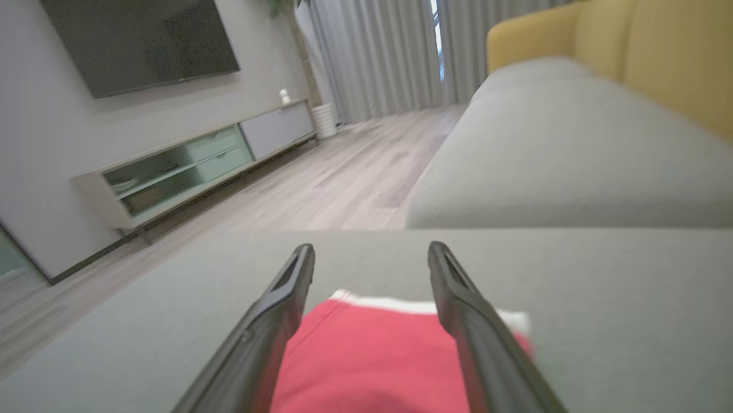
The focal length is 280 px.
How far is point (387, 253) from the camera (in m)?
0.346
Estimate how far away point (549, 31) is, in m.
1.964
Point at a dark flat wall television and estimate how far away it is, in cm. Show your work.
Pixel: (144, 41)
Endpoints: (66, 49), (232, 49)
Span in the image = 232 - 66 = 166 px
Physical span ≈ 114.6 cm
Depth = focal length · physical span / span in the image = 280 · 114.6 / 166 = 193.3 cm
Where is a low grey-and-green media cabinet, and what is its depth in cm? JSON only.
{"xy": [189, 166], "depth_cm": 191.2}
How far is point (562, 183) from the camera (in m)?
0.440
